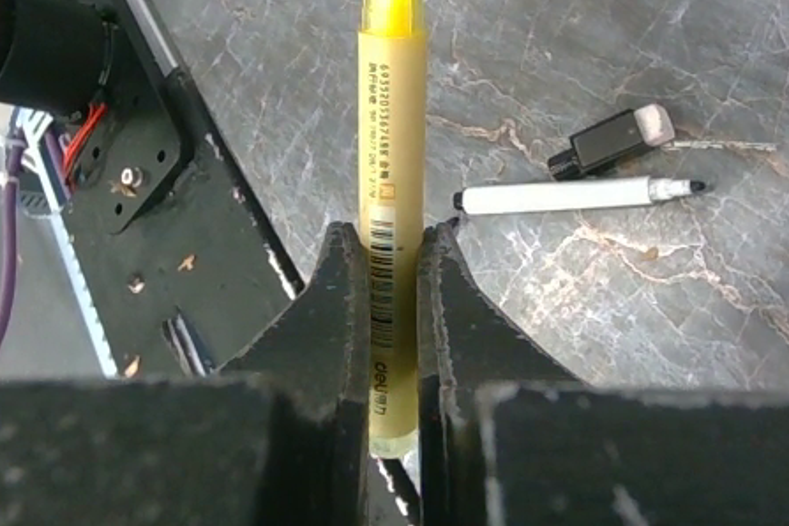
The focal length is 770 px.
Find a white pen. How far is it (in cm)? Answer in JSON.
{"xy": [643, 191], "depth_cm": 23.6}
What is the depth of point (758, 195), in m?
0.224
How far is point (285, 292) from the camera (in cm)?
32.6
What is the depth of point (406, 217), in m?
0.124
